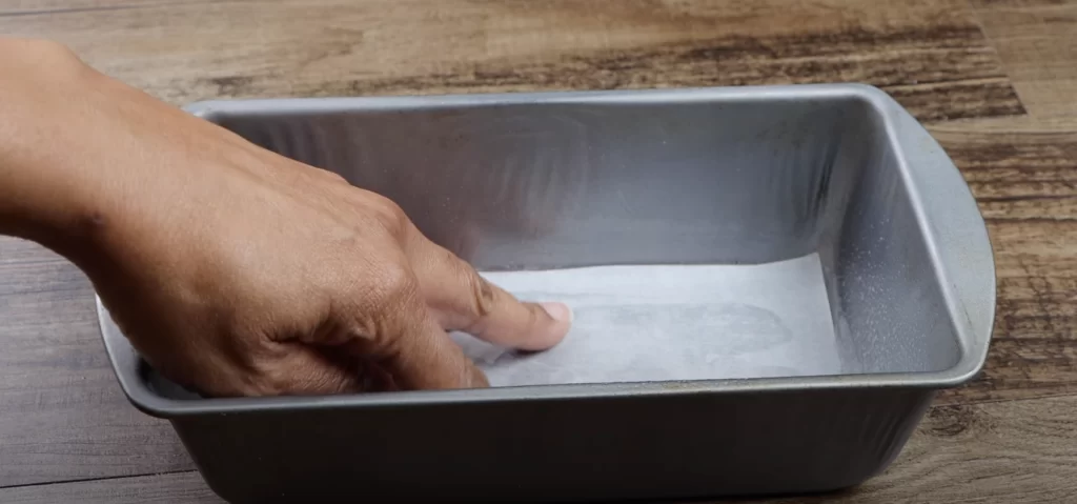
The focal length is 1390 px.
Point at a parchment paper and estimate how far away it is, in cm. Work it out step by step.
Location: (672, 325)
Edges: (452, 335), (831, 319)
Span in the image = √((831 − 452)² + (335 − 319)²) = 379 px
Real span ≈ 12.3 cm
Distance = focal length × real span ÷ span in the image = 1390 × 12.3 ÷ 379 = 45.1 cm
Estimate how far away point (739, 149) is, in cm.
44.4
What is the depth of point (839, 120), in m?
0.435
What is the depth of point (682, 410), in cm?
35.2
